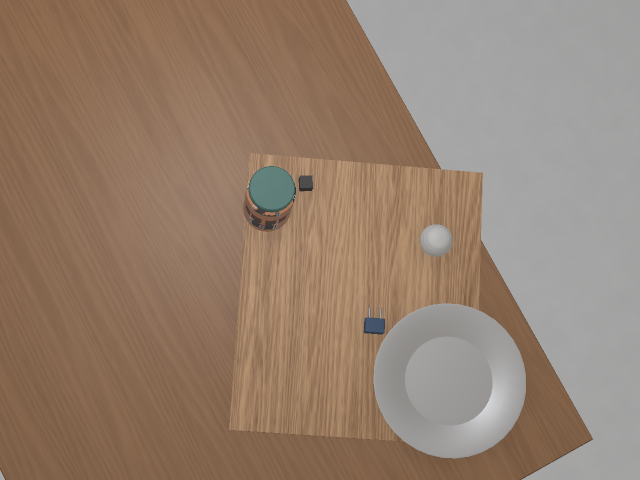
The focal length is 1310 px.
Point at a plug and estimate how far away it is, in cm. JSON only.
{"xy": [374, 324], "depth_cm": 225.3}
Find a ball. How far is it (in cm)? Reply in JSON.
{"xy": [436, 240], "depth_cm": 225.9}
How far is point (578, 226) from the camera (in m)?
3.221
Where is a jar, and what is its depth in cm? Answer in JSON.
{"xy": [269, 198], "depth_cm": 215.5}
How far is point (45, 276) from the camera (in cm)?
223.6
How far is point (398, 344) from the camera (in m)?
2.256
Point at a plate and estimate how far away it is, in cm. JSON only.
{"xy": [449, 380], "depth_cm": 225.9}
